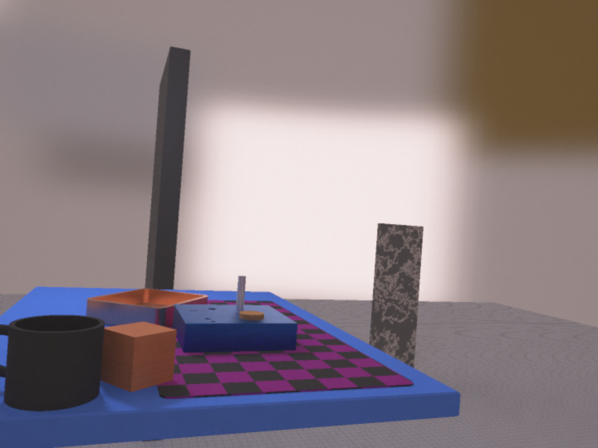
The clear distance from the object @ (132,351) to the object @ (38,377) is 1 cm.
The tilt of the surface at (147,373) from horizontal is 90 degrees.
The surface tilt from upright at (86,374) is 0 degrees.
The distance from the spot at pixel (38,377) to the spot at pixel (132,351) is 8 cm.
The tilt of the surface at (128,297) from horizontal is 90 degrees.
